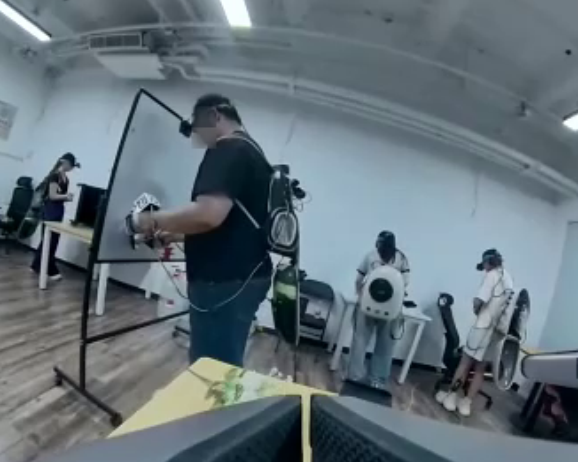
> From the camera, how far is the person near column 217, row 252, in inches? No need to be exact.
44 inches.
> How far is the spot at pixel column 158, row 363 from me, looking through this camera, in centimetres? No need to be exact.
The spot at pixel column 158, row 363 sits about 196 centimetres away.
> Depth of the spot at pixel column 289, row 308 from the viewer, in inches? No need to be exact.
About 49 inches from the camera.
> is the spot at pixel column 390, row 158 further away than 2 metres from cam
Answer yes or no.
Yes
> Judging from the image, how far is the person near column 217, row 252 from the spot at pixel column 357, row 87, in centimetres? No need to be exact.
Around 310 centimetres.
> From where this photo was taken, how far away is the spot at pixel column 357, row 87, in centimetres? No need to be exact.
Estimated at 324 centimetres.
